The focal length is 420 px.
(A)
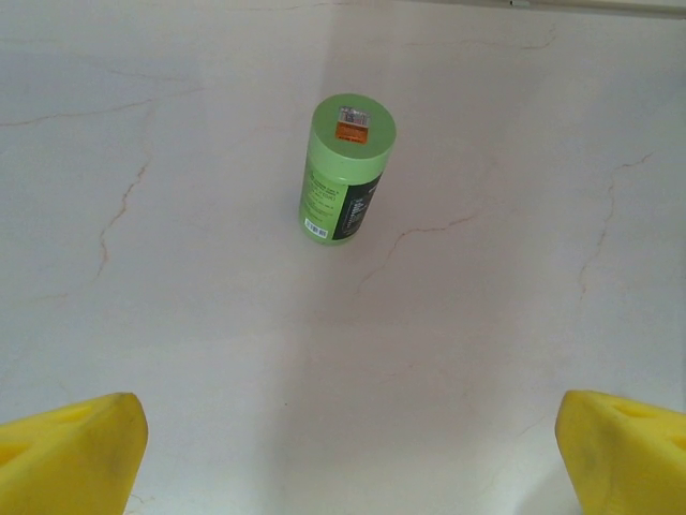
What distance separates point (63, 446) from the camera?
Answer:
6.9 centimeters
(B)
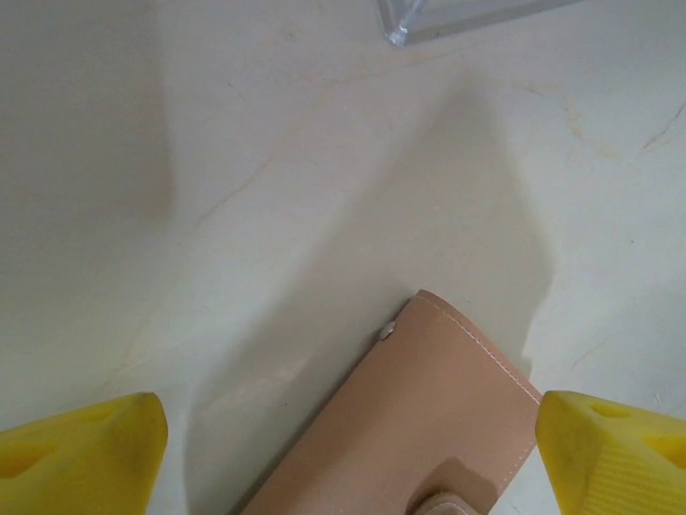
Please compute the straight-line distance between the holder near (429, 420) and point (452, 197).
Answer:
6.7 centimeters
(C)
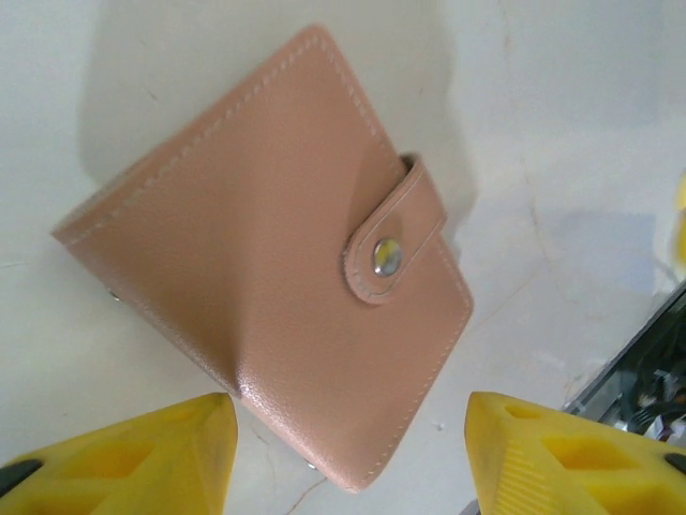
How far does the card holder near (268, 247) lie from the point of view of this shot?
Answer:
9.1 centimeters
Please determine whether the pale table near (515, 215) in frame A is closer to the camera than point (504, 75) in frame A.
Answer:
yes
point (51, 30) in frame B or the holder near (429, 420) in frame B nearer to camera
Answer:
point (51, 30) in frame B
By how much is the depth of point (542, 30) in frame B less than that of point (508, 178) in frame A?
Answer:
24.0 centimeters
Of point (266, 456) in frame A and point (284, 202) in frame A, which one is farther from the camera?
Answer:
point (284, 202) in frame A
